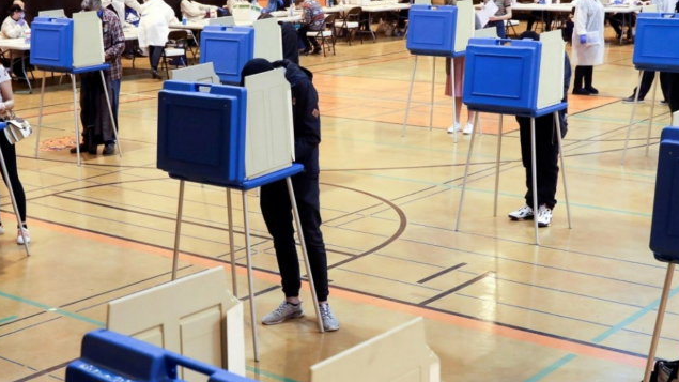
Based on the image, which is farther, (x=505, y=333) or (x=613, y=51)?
(x=613, y=51)

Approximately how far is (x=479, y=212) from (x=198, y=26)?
9366 millimetres

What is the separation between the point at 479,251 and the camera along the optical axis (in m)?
6.67

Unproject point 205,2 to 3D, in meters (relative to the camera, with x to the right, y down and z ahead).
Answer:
(-2.91, -4.10, 20.83)

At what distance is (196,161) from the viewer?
15.6 ft

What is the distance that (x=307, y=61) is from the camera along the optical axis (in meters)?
17.5

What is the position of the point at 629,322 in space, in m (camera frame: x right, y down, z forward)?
(1.60, 0.73, 5.39)

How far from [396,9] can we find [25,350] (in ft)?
55.4

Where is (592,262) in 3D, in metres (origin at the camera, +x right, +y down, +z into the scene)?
(1.68, 0.47, 6.44)

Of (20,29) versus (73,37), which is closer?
(73,37)

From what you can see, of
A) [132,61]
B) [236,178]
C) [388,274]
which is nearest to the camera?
[236,178]

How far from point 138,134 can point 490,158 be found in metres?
4.05

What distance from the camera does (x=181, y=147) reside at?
189 inches

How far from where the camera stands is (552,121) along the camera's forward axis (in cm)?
699

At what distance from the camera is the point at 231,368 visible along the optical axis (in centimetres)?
260

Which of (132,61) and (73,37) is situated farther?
(132,61)

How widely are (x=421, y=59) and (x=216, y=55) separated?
10.2 m

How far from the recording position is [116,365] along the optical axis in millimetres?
1809

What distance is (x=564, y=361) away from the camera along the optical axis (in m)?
4.89

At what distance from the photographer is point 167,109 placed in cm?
479

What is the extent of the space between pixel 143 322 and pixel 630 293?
13.7 feet

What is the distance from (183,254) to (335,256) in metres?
1.05

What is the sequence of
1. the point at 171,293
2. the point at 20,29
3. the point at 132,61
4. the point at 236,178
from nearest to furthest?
the point at 171,293
the point at 236,178
the point at 20,29
the point at 132,61
